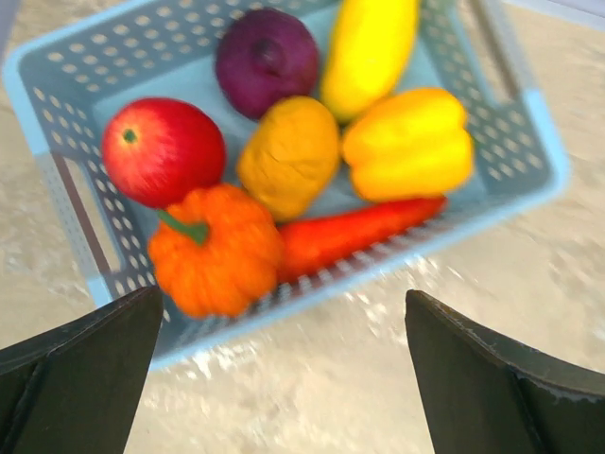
Is the red apple slimmer than 3.2 cm?
a: No b: Yes
a
On screen, relative to the orange pumpkin, is the basket at column 133, row 52 up or down?
a: down b: up
b
So if the basket at column 133, row 52 were to go to where the red apple at column 164, row 153 is, what's that move in the camera's left/right, up/down and forward/back?
a: left by 3 cm, up by 8 cm, back by 4 cm b: left by 3 cm, down by 8 cm, back by 4 cm c: right by 3 cm, down by 8 cm, back by 4 cm d: right by 3 cm, up by 8 cm, back by 4 cm
c
